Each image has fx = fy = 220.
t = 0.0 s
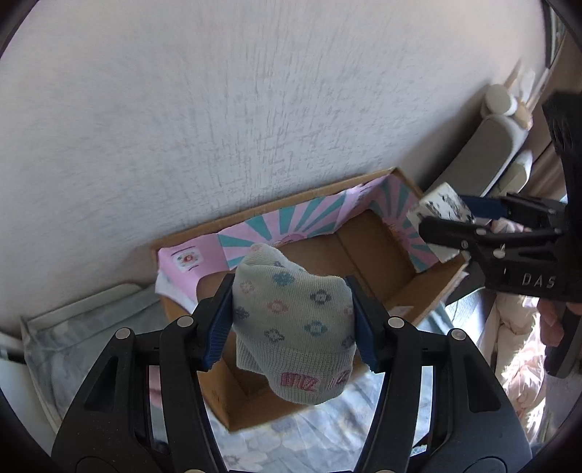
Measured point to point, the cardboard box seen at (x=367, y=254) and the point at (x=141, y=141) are 30.2 centimeters apart.
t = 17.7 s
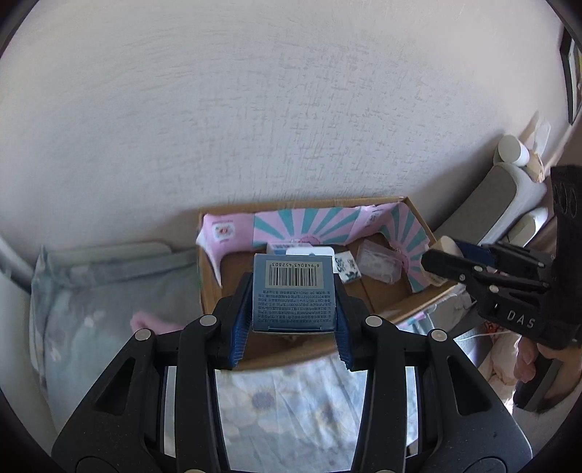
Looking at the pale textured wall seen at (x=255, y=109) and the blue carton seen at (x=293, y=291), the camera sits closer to the blue carton.
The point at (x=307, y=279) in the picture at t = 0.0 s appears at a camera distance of 10.3 centimeters.
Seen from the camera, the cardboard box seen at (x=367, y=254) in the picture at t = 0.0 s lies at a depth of 31.3 centimeters.
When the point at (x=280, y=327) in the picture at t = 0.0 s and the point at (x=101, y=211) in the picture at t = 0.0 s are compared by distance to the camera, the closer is the point at (x=280, y=327) in the picture at t = 0.0 s.
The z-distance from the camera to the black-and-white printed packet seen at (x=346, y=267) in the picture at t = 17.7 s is 31.5 centimeters.
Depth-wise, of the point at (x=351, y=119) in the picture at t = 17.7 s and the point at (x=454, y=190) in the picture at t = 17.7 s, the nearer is the point at (x=351, y=119) in the picture at t = 17.7 s.
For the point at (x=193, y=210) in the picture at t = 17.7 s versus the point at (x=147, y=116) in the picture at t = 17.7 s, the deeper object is the point at (x=193, y=210) in the picture at t = 17.7 s.
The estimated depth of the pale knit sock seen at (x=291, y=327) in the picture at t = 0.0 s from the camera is 9.3 centimeters.
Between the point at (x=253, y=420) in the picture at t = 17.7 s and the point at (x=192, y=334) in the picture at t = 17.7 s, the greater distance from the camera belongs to the point at (x=253, y=420) in the picture at t = 17.7 s.
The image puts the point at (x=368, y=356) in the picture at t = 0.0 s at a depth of 7.2 centimeters.
